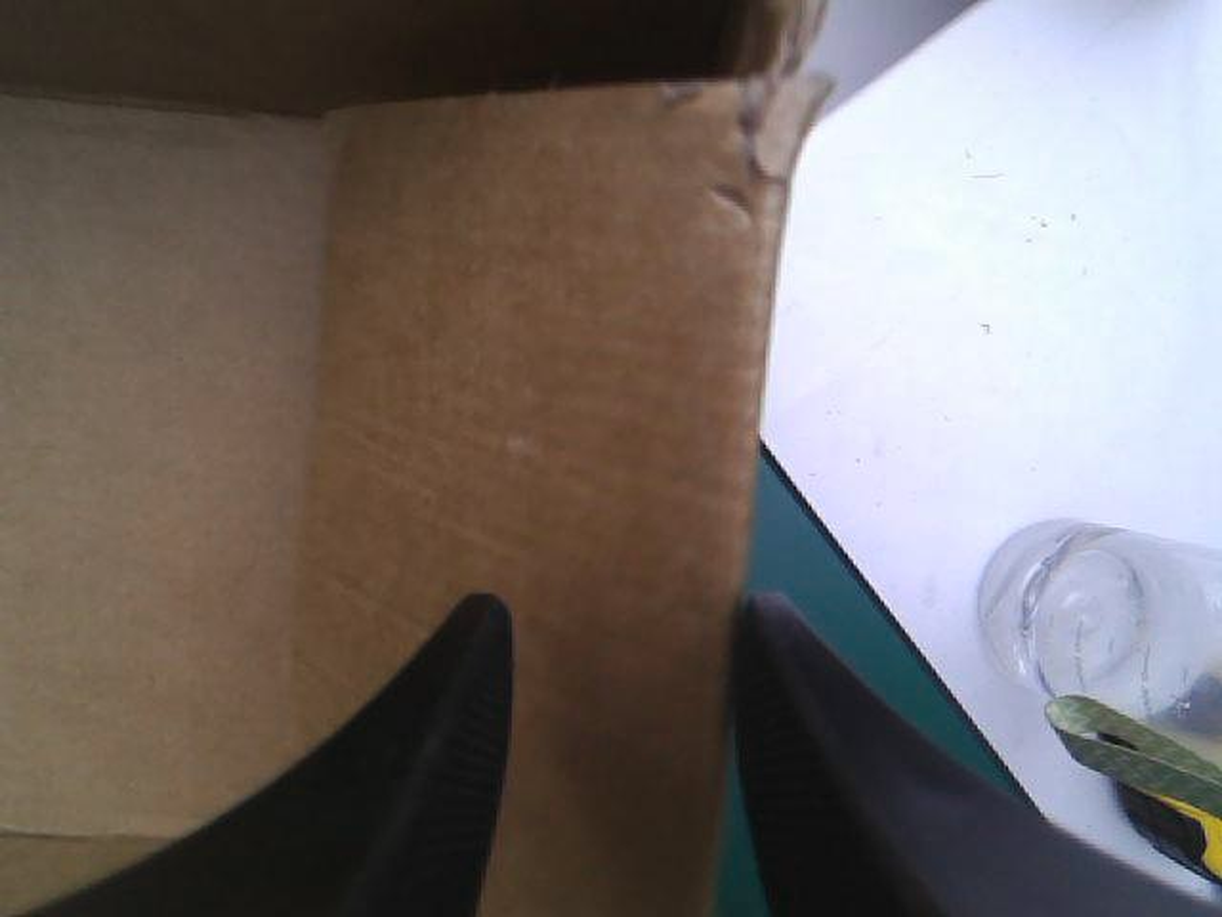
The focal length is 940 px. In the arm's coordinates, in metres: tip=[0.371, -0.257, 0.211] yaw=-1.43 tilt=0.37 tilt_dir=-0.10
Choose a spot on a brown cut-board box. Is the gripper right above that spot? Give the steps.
Brown cut-board box: pixel (493, 367)
Where the gripper would land: (616, 654)
Gap right in the picture ≈ -0.018 m
Gap up in the picture ≈ 0.039 m
Picture right, in the arm's axes = (cos(yaw), sin(yaw)) = (cos(-1.43), sin(-1.43)) = (0.140, -0.990)
Picture up, in the arm's axes = (-sin(yaw), cos(yaw)) = (0.990, 0.140)
Move = gap right * picture right + gap up * picture up = -0.018 * (0.140, -0.990) + 0.039 * (0.990, 0.140) = (0.036, 0.023) m
New position = tip + move = (0.371, -0.257) + (0.036, 0.023) = (0.407, -0.234) m
Length of the move = sqrt(0.036^2 + 0.023^2) = 0.043 m
Lined up (within 0.02 m)? 0.043 >= 0.02, so no
